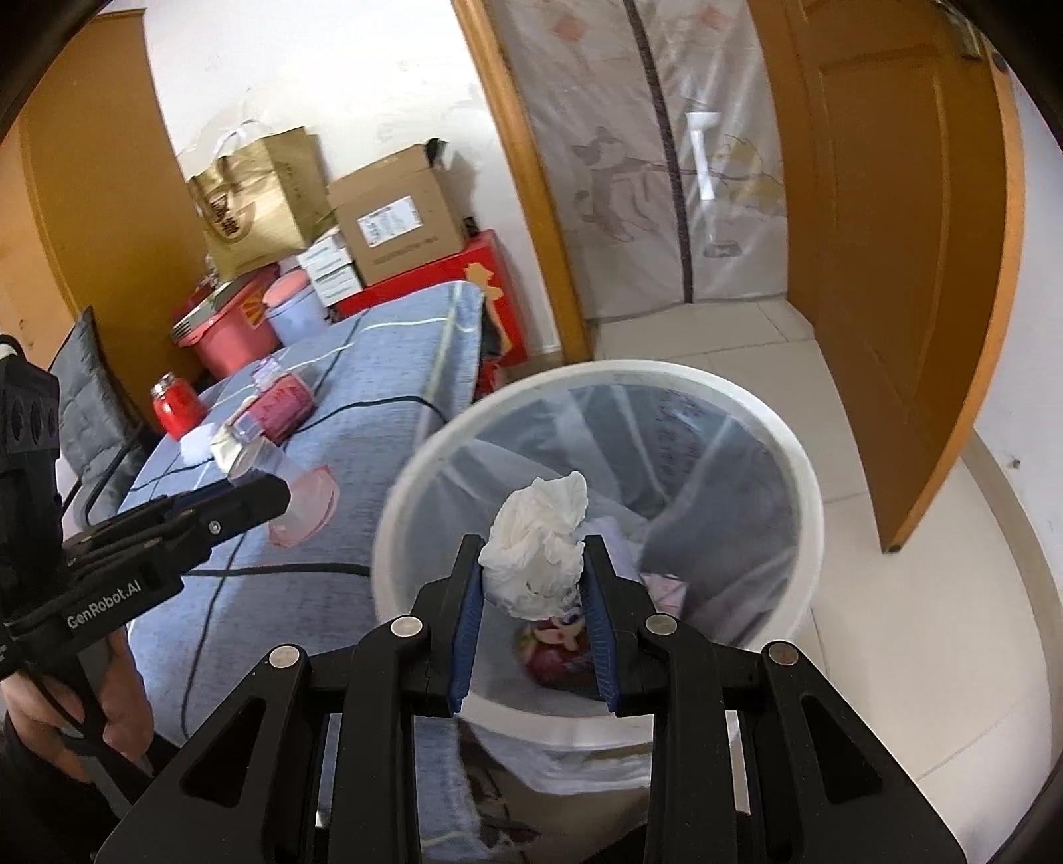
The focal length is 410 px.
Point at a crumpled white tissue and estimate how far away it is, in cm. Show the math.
Location: (538, 551)
Edges: (487, 541), (583, 549)
Apparent size = √((583 - 487)² + (549 - 541)²) = 96 px
Physical size ≈ 2.7 cm
Depth = focal length · physical size / apparent size = 410 · 2.7 / 96 = 11.5 cm
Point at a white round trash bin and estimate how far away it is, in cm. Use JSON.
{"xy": [806, 504], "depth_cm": 15.9}
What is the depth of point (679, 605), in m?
0.256
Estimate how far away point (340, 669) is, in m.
0.066
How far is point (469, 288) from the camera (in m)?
0.509
